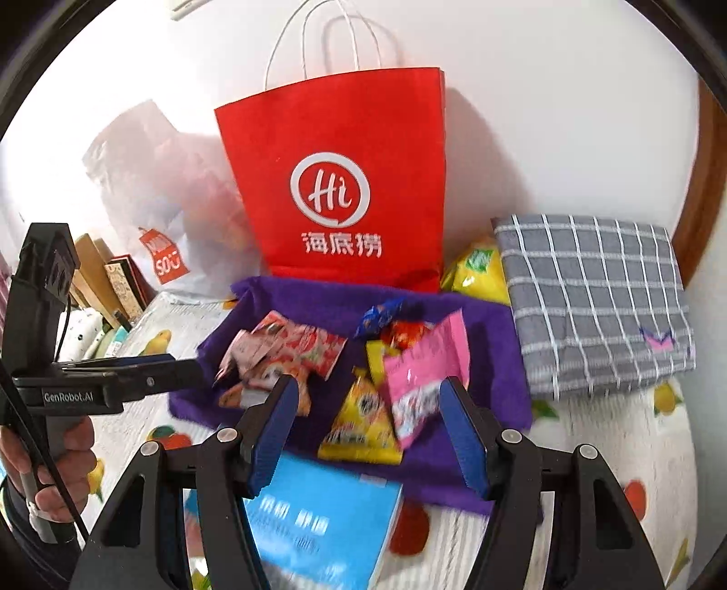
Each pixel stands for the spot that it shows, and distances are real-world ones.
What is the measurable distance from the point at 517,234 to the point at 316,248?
0.247m

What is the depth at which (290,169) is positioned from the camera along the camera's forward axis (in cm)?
24.7

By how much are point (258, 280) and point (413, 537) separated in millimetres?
352

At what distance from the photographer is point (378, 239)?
289 mm

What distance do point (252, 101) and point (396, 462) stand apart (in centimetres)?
36.0

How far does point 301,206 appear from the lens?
11.00 inches

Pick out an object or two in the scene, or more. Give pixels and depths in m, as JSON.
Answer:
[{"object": "yellow packet", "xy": [361, 422], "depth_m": 0.206}, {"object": "red paper bag", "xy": [341, 181], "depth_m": 0.249}, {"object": "yellow-green pack", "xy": [477, 272], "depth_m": 0.314}, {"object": "grey checked cloth", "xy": [591, 295], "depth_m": 0.264}, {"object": "red candy", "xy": [405, 329], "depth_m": 0.290}, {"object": "blue candy", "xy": [377, 315], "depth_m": 0.297}]

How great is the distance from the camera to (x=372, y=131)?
0.209 metres

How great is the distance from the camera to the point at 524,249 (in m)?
0.298

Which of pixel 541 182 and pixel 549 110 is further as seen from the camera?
pixel 541 182

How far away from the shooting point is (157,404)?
0.886ft

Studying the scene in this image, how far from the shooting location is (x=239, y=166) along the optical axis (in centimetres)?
25.2

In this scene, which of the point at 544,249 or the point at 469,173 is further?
the point at 469,173

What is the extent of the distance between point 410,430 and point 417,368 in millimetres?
53

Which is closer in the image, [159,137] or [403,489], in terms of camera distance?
[403,489]

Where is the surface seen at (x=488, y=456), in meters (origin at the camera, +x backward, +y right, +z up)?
(-0.067, 0.034, -0.042)

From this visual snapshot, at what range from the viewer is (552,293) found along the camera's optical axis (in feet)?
0.883

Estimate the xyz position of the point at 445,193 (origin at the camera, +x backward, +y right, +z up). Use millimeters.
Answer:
(-347, 103, 157)
